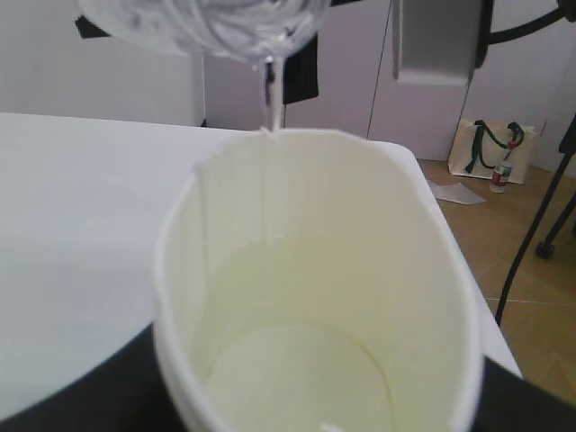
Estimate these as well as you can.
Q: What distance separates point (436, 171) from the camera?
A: 204.0 centimetres.
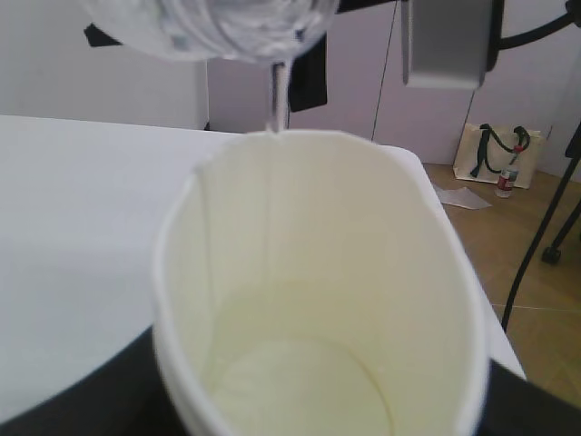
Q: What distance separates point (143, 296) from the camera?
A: 26.9 centimetres.
